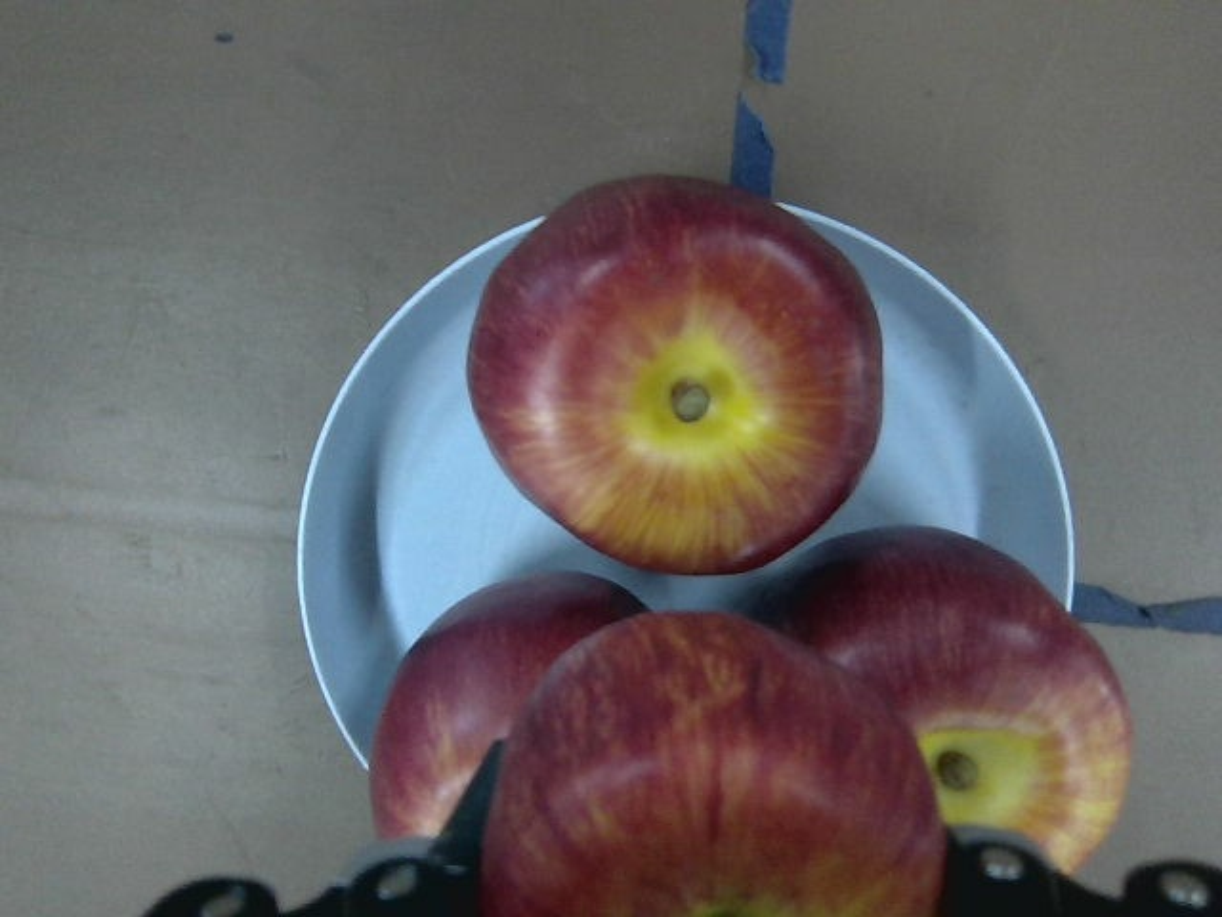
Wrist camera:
From the plate seen at (413, 516) to the apple seen at (676, 352) it is 0.107 m.
From the image, the width of the apple seen at (676, 352) is estimated at 0.072 m.
In terms of distance to the camera, between the apple seen at (676, 352) and the plate the larger belongs to the plate.
